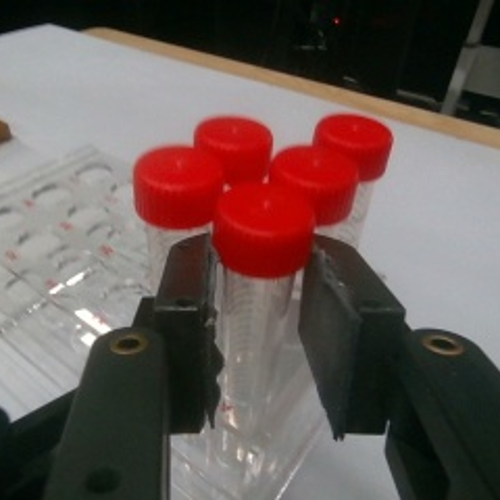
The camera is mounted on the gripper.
Operator: Estimate the camera's range to the red cap at pixel 265,219. (in centimetres) No need to be exact. Don't use digits.
Robot: eight centimetres
